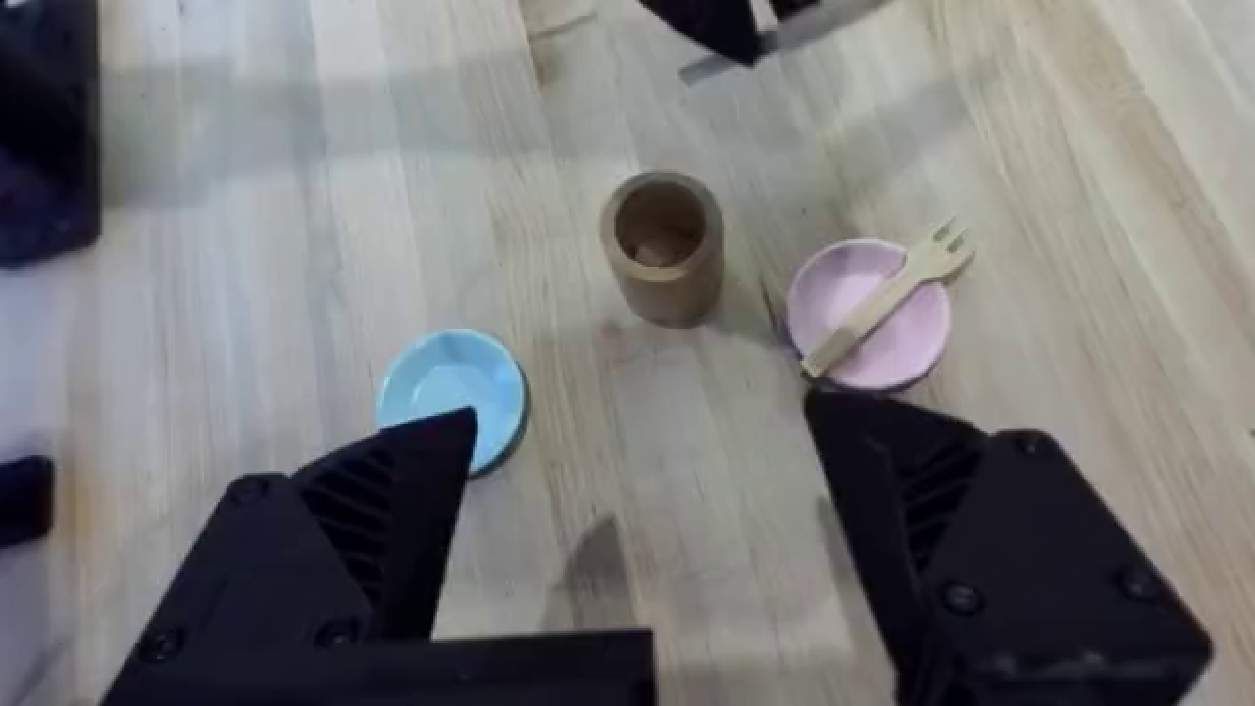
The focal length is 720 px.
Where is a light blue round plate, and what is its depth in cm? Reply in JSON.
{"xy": [455, 371], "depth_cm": 38.6}
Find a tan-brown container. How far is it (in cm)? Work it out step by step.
Pixel: (659, 216)
Edge pixels: (661, 171), (661, 324)
Size in pixels = 324 − 171 = 153 px
Real size ≈ 7.8 cm
Depth = focal length × real size / size in pixels = 720 × 7.8 / 153 = 36.7 cm
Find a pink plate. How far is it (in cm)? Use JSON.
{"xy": [852, 265], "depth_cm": 37.3}
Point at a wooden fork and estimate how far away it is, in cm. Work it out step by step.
Pixel: (938, 255)
Edge pixels: (804, 358), (966, 237)
Size in pixels = √((966 − 804)² + (358 − 237)²) = 202 px
Real size ≈ 10.6 cm
Depth = focal length × real size / size in pixels = 720 × 10.6 / 202 = 37.8 cm
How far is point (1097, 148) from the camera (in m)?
0.382
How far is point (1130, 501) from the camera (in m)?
0.330
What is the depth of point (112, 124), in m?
0.471
